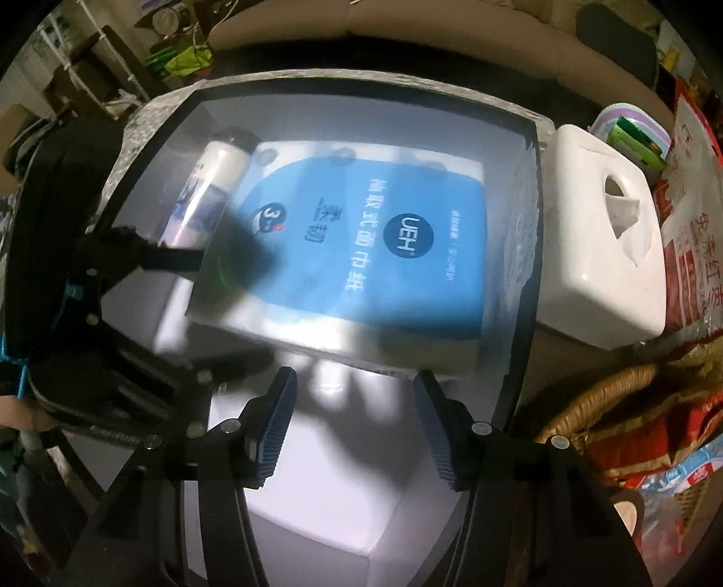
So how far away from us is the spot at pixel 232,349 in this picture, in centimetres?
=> around 23.9 centimetres
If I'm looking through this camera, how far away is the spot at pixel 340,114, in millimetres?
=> around 193 millimetres
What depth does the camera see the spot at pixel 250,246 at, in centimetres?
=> around 17.2 centimetres
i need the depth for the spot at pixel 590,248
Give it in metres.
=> around 0.139 metres
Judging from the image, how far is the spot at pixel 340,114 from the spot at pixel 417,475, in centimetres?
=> around 30.6 centimetres
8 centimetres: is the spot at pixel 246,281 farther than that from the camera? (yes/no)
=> yes
